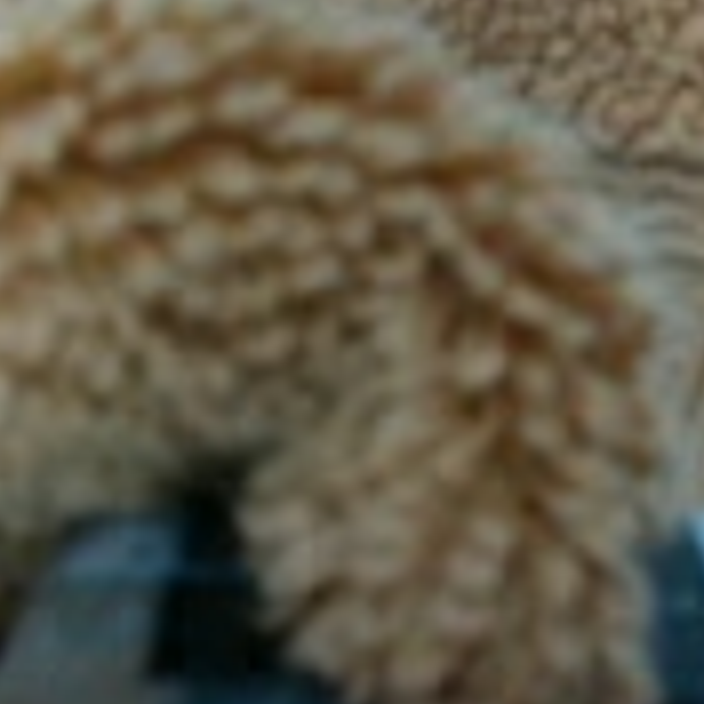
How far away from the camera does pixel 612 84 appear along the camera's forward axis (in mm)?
86

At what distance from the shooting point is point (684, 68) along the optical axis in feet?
0.282

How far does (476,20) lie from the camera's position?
85 mm

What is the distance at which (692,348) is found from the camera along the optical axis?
9.8 centimetres

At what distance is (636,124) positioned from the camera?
0.286 feet

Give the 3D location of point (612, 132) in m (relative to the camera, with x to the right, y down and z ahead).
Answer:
(0.019, -0.016, 0.087)

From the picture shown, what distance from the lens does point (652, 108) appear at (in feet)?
0.284

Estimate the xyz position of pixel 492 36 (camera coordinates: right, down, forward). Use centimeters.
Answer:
(1.0, -2.2, 8.5)

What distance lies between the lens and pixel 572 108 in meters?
0.087

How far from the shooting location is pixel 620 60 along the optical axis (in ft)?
0.281

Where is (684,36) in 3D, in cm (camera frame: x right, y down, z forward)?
(2.3, -2.2, 8.5)

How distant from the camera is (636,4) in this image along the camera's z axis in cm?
8.5
